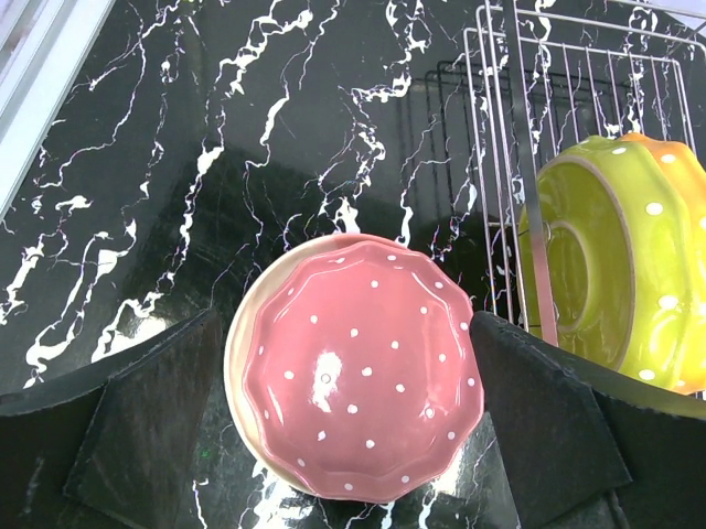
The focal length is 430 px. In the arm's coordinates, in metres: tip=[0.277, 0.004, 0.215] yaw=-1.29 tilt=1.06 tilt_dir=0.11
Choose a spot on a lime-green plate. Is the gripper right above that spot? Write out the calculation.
Lime-green plate: at (616, 219)
Where the gripper would land: (281, 334)
Offset right in the picture ≈ 0.167 m
Offset up in the picture ≈ 0.063 m
Picture right, in the arm's axes = (cos(yaw), sin(yaw)) = (cos(-1.29), sin(-1.29)) = (0.277, -0.961)
Picture up, in the arm's axes = (-sin(yaw), cos(yaw)) = (0.961, 0.277)
Move = offset right × picture right + offset up × picture up = 0.167 × (0.277, -0.961) + 0.063 × (0.961, 0.277) = (0.107, -0.143) m
New position = tip + move = (0.277, 0.004) + (0.107, -0.143) = (0.384, -0.139) m
Distance to move = √(0.107² + (-0.143)²) = 0.179 m
Lined up (within 0.02 m)? 0.179 ≥ 0.02, so no
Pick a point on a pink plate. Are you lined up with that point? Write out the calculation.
Pink plate: at (361, 382)
Where the gripper would land: (281, 334)
Offset right in the picture ≈ 0.064 m
Offset up in the picture ≈ -0.037 m
Picture right, in the arm's axes = (cos(yaw), sin(yaw)) = (cos(-1.29), sin(-1.29)) = (0.277, -0.961)
Picture up, in the arm's axes = (-sin(yaw), cos(yaw)) = (0.961, 0.277)
Move = offset right × picture right + offset up × picture up = 0.064 × (0.277, -0.961) + (-0.037) × (0.961, 0.277) = (-0.018, -0.072) m
New position = tip + move = (0.277, 0.004) + (-0.018, -0.072) = (0.259, -0.068) m
Distance to move = √((-0.018)² + (-0.072)²) = 0.074 m
Lined up (within 0.02 m)? 0.074 ≥ 0.02, so no
